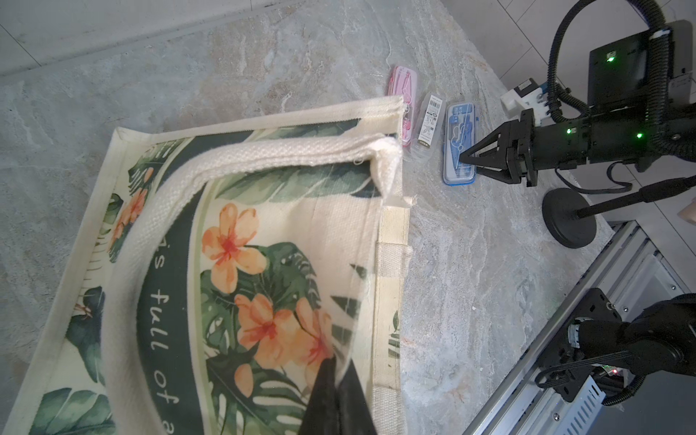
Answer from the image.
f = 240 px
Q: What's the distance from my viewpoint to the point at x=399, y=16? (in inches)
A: Depth: 19.9 inches.
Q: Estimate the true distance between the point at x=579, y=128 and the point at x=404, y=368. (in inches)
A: 14.4 inches or so.
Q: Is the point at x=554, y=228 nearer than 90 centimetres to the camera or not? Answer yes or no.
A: yes
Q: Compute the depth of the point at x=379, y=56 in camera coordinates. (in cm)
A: Looks like 46.4 centimetres.
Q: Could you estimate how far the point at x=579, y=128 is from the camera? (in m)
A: Looks like 0.302 metres.
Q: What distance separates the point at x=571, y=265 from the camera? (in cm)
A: Looks like 46.0 centimetres.
